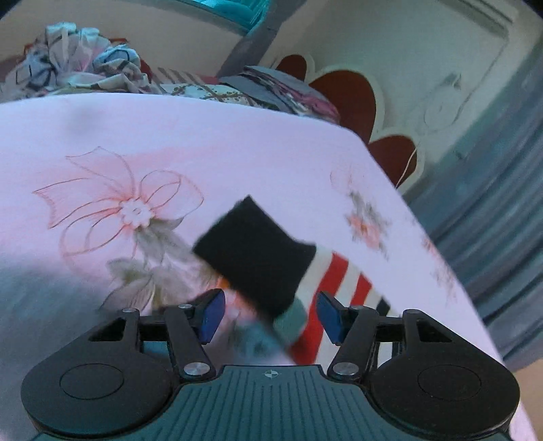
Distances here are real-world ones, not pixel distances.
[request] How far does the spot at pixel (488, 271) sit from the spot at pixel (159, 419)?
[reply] Approximately 174.4 centimeters.
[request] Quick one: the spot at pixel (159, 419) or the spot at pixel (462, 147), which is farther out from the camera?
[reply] Farther: the spot at pixel (462, 147)
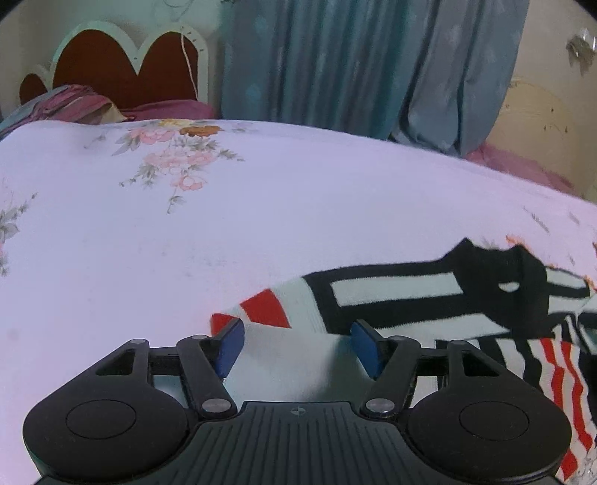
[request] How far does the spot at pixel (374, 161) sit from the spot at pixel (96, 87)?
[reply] Approximately 159.4 centimeters.
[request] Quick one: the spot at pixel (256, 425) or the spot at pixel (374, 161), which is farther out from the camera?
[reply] Farther: the spot at pixel (374, 161)
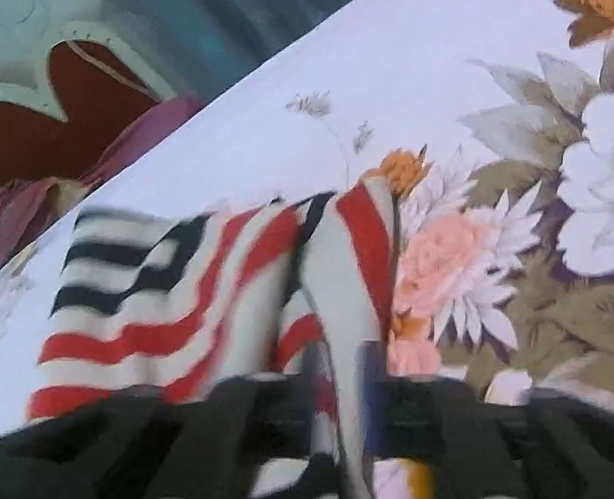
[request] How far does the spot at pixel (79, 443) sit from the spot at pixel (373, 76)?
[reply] Approximately 36.8 centimeters.
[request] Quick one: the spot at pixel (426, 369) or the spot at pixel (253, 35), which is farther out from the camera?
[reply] Farther: the spot at pixel (253, 35)
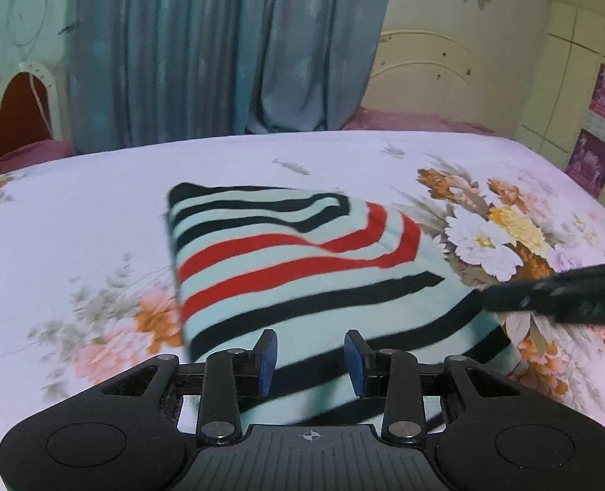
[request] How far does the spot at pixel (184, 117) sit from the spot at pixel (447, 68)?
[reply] Approximately 165.8 centimeters.
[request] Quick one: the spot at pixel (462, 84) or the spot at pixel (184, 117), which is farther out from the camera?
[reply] Farther: the spot at pixel (462, 84)
